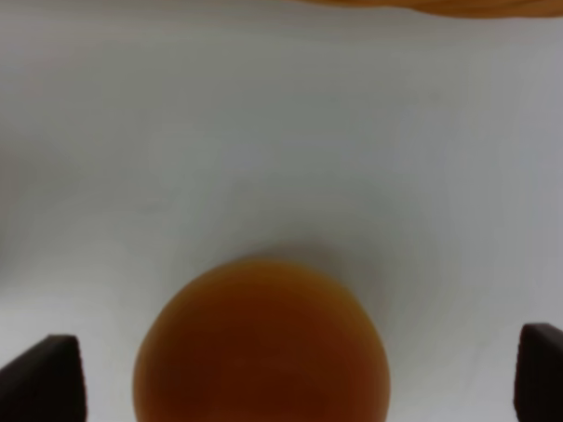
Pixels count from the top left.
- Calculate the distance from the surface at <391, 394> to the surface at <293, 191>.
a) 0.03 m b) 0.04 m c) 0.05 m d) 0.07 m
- d)
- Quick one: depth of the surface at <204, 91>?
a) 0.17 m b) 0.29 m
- a)
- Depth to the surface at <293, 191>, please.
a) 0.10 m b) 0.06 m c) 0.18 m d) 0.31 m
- c)
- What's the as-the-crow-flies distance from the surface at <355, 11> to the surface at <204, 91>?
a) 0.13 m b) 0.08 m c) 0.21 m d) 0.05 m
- d)
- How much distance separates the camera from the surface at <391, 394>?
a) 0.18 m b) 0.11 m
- a)
